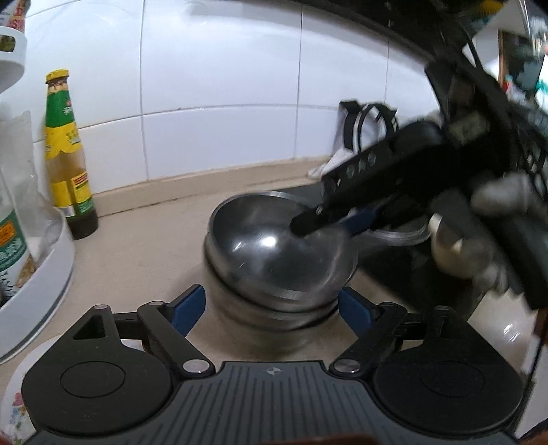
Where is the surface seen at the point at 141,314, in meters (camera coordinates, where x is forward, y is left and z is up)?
(0.087, 0.052, -0.033)

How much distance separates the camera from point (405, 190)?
14.9cm

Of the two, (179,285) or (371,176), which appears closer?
(371,176)

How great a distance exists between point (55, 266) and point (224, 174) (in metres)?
0.359

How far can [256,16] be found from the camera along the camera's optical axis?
14.64 inches

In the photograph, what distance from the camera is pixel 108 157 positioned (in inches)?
14.60

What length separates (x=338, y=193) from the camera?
0.153 meters

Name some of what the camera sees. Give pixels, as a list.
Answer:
- white bowl (448, 250)

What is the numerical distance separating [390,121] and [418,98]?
0.278 meters

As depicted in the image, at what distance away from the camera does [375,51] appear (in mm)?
547

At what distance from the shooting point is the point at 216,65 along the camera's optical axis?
39.4 centimetres

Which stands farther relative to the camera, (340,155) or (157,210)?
(340,155)

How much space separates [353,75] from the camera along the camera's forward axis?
1.812 feet

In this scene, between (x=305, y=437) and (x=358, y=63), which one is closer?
(x=305, y=437)

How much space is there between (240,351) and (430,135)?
212 millimetres

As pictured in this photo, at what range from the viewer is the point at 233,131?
1.571 feet

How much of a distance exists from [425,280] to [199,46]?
20.42 inches

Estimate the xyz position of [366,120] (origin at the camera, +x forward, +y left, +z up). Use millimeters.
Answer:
(645, -265, 313)
